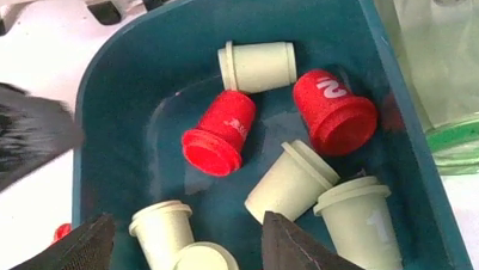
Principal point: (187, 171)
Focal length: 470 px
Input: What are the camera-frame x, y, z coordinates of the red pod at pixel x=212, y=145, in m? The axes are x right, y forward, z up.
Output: (0.014, 0.262, 0.015)
